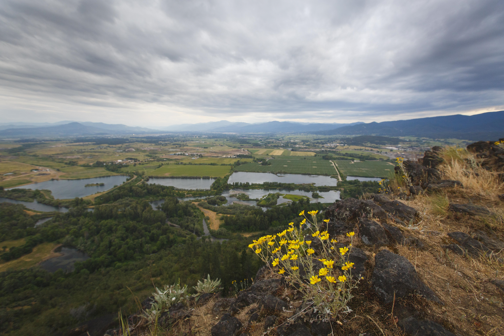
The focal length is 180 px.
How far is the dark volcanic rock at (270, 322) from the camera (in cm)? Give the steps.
Edges: (269, 315), (269, 328)
Physical size ≈ 22.8 cm
Size in pixels = 328 − 315 = 13 px
Depth = focal length × physical size ÷ size in pixels = 180 × 22.8 ÷ 13 = 315.7 cm
